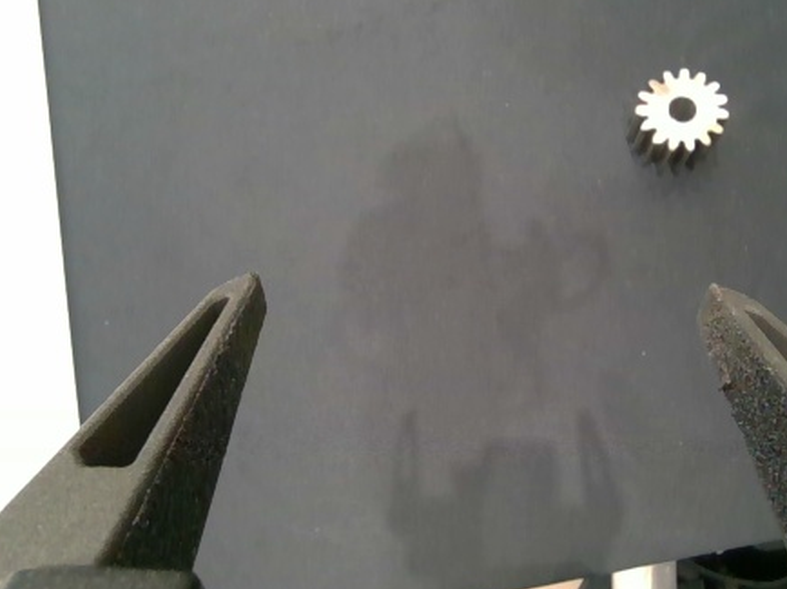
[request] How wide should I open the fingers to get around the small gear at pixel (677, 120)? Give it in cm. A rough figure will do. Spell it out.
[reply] five centimetres
